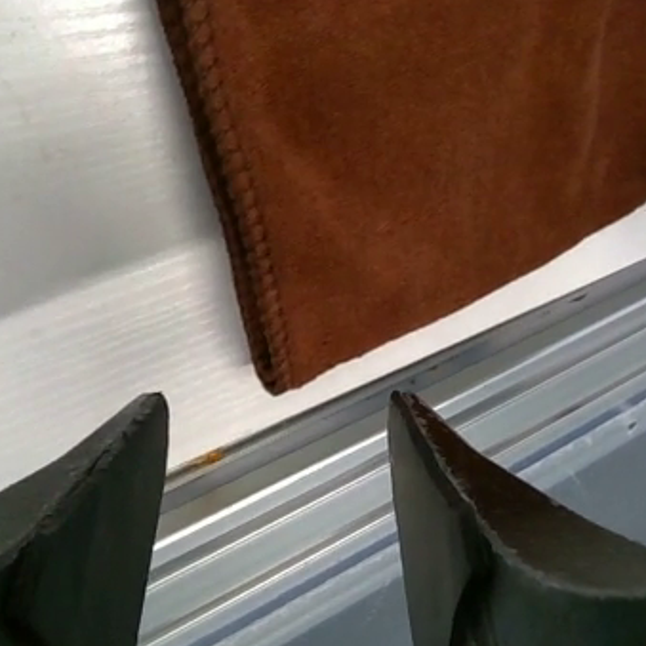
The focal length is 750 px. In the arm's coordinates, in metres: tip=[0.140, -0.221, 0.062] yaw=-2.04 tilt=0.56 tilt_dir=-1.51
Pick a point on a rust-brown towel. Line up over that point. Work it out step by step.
Rust-brown towel: pixel (412, 2)
Where the gripper would land: (182, 269)
Error right in the image ≈ 0.061 m
Error up in the image ≈ 0.060 m
Image right, in the arm's axes = (cos(yaw), sin(yaw)) = (cos(-2.04), sin(-2.04)) = (-0.452, -0.892)
Image up, in the arm's axes = (-sin(yaw), cos(yaw)) = (0.892, -0.452)
Move = error right · image right + error up · image up = 0.061 · (-0.452, -0.892) + 0.060 · (0.892, -0.452) = (0.026, -0.082) m
Goal = tip + move = (0.140, -0.221) + (0.026, -0.082) = (0.166, -0.303) m
Length of the move = √(0.026² + (-0.082)²) = 0.086 m
Lined up before the move (within 0.02 m)? 0.086 ≥ 0.02, so no
